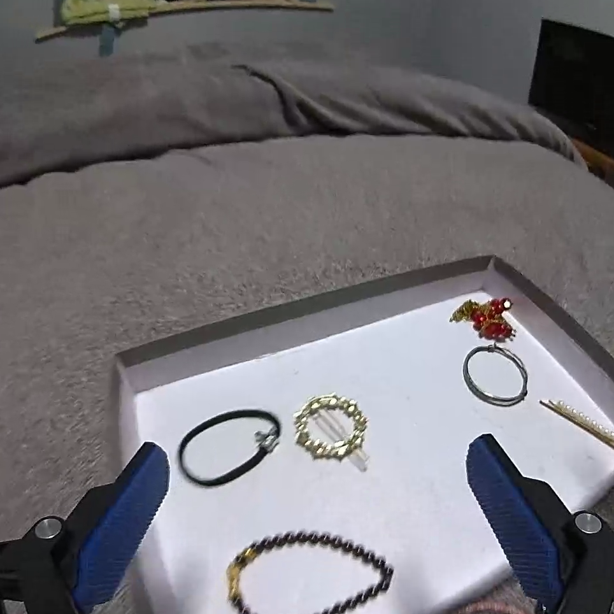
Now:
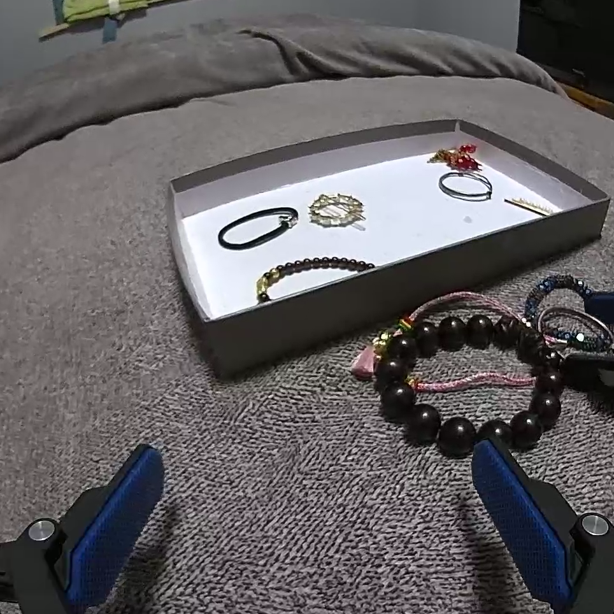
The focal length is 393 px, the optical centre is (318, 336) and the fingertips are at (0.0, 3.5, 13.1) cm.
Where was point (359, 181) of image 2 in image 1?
[362, 358]
